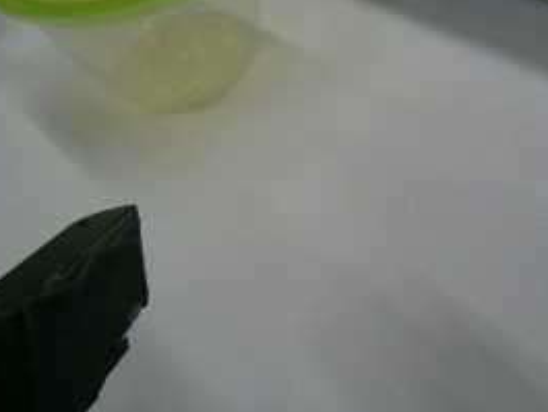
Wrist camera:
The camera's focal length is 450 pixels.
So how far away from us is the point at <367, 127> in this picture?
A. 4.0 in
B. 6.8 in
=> B.
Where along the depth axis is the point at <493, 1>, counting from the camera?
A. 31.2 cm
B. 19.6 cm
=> B.
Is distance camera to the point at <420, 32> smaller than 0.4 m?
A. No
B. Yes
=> B.
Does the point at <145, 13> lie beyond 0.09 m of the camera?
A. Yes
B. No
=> A.
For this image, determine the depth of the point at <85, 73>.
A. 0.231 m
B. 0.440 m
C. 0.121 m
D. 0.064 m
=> A.
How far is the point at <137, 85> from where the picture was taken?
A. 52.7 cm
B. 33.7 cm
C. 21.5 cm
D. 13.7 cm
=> C.
